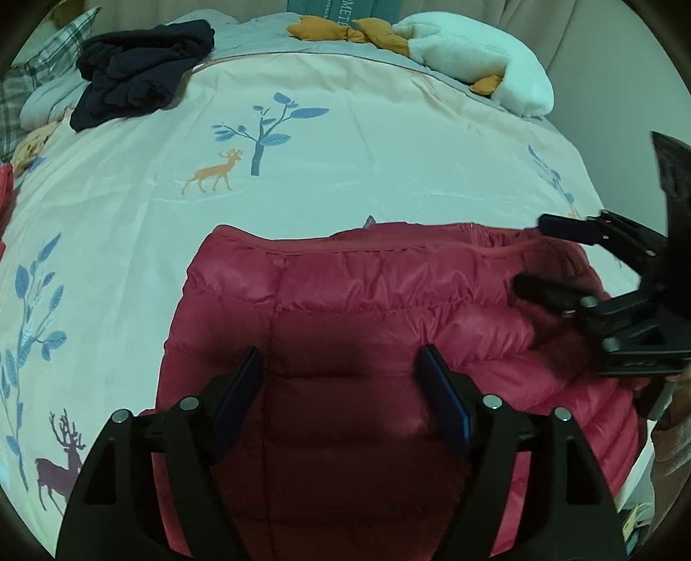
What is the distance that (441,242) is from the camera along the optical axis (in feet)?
0.48

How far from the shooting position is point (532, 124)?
0.47 m

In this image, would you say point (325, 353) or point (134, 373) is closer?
point (325, 353)

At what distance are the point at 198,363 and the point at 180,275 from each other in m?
0.11

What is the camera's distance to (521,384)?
4.16 inches

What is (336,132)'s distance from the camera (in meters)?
0.32

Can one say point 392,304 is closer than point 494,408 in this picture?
No

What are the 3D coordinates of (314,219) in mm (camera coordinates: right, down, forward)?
(-25, -54, 231)

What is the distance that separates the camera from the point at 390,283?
5.05 inches

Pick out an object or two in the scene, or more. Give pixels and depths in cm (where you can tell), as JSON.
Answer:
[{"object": "pink bedspread", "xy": [346, 173], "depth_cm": 27.2}, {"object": "dark navy garment", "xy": [143, 82]}, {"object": "plaid pillow", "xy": [26, 86]}, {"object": "red quilted puffer jacket", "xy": [367, 294], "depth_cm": 12.7}]

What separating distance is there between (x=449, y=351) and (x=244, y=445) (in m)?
0.10

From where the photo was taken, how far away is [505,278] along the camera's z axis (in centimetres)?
13.3

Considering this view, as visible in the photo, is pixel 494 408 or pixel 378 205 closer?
pixel 494 408

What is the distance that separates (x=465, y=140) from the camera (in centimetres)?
39.2

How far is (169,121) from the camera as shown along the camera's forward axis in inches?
11.43

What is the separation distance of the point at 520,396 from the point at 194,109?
0.52 metres

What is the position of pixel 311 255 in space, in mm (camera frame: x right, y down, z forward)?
(-16, -13, 136)

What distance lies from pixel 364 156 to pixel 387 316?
0.787ft
